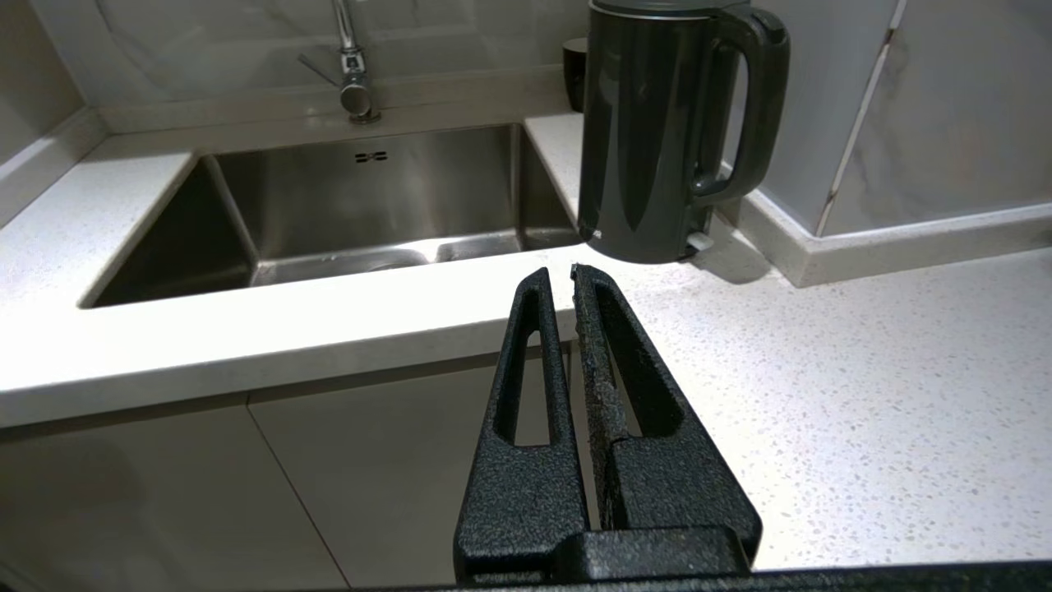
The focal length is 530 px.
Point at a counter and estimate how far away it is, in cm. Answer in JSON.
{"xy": [823, 370], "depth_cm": 40.1}
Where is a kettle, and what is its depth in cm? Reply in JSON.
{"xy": [648, 139], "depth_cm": 44.2}
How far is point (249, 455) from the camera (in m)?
0.533
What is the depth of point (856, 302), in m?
0.460
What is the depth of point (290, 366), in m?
0.452
